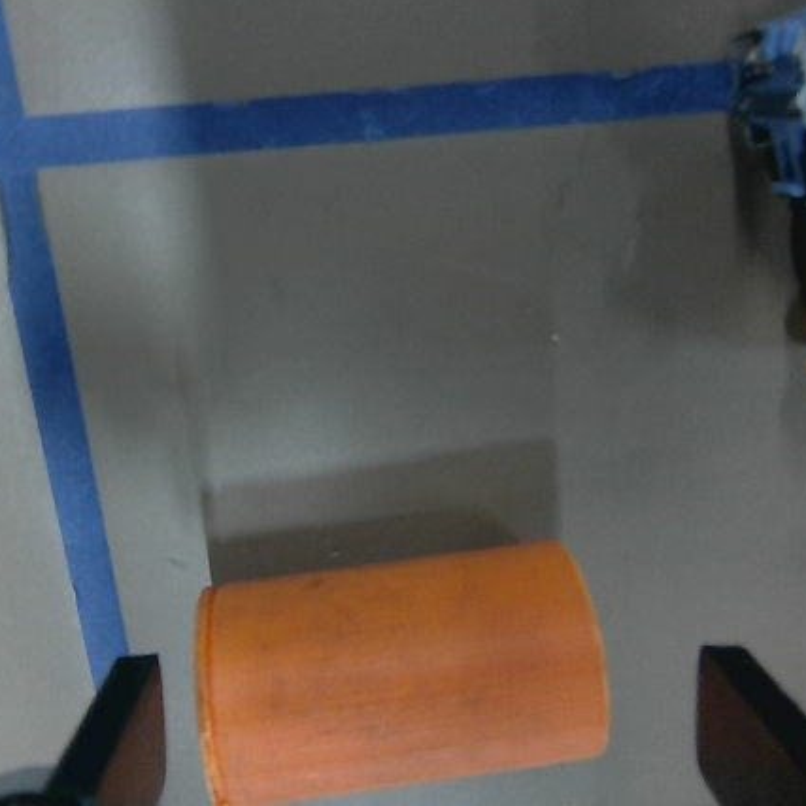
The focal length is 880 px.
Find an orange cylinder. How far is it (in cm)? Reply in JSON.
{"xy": [452, 665], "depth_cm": 17.0}
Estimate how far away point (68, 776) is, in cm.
11.2
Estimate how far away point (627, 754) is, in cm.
23.2
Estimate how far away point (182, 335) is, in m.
0.18
